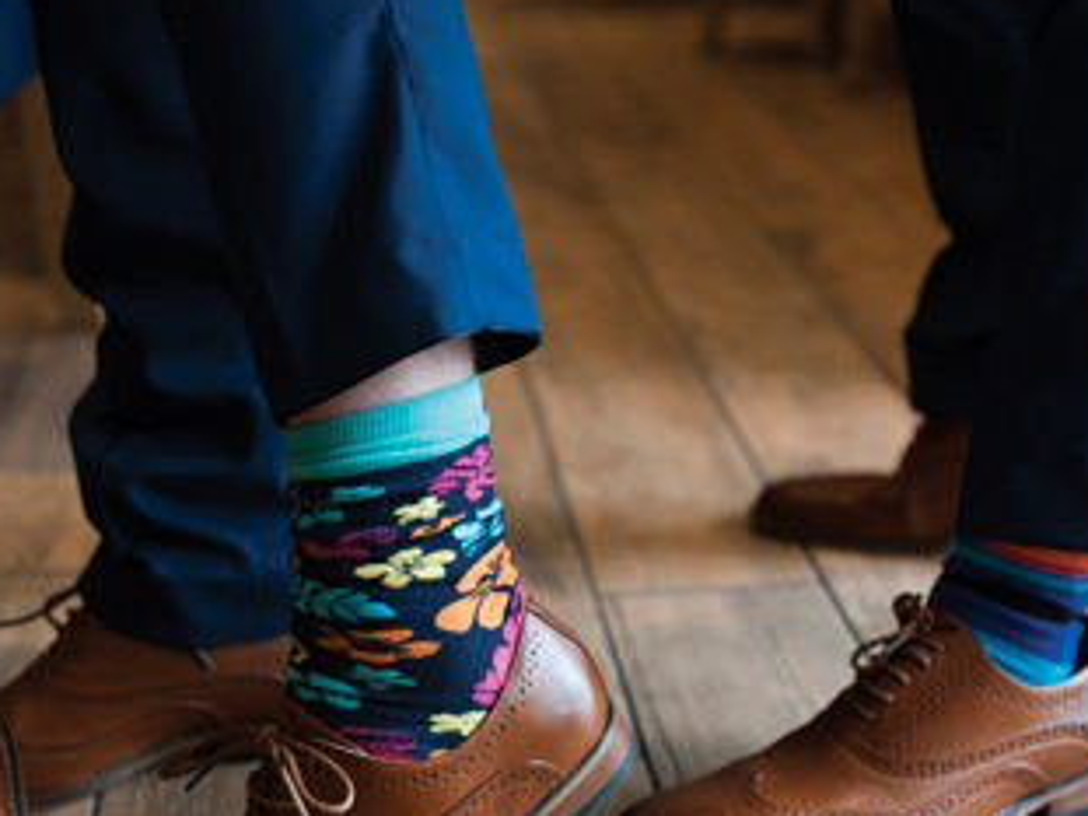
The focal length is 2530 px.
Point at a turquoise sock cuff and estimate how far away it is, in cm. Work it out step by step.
Position in the image: (390, 436)
Endpoints: (288, 464), (488, 411)
Apparent size = sqrt((488 - 288)^2 + (464 - 411)^2) = 207 px
Physical size ≈ 8.1 cm
Depth = focal length * physical size / apparent size = 2530 * 8.1 / 207 = 99.0 cm
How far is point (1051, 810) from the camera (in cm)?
115.2
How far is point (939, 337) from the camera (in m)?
1.420
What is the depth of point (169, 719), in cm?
124.3
